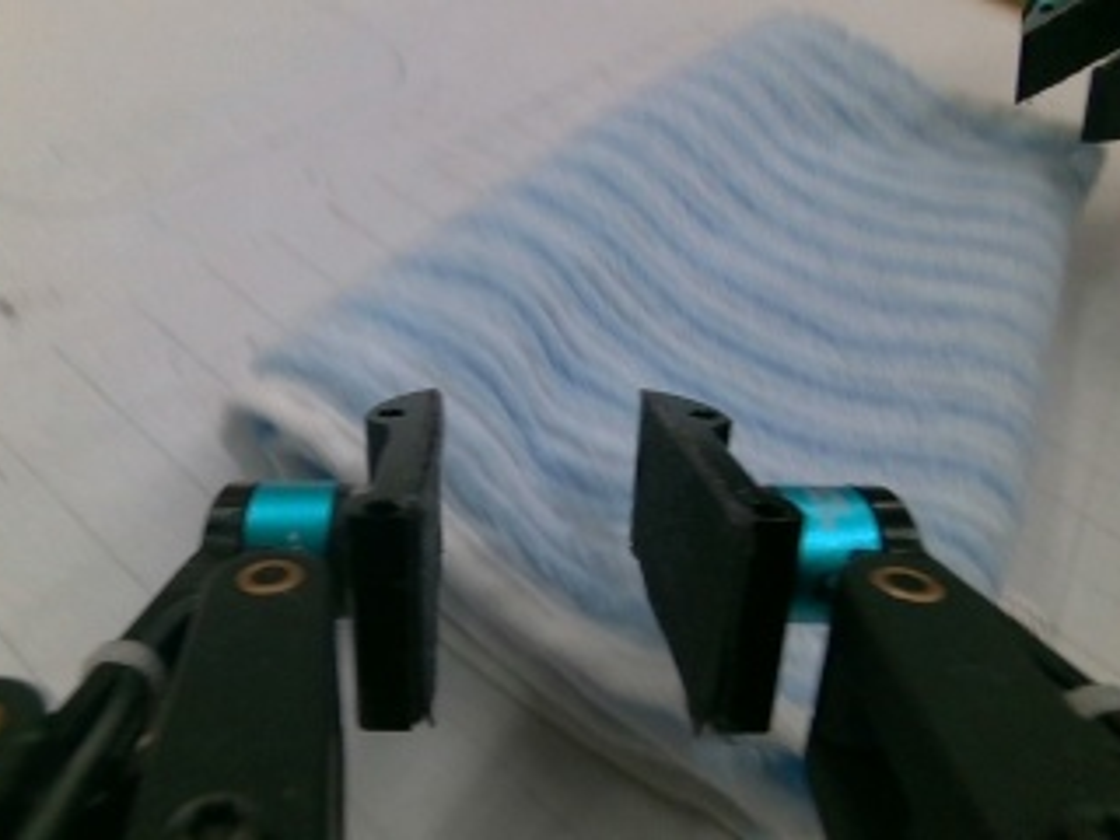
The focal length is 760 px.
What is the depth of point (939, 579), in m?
0.07
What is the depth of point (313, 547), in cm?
8.0
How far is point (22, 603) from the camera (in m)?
0.12
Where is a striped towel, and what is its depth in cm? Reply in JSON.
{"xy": [778, 253], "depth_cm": 22.7}
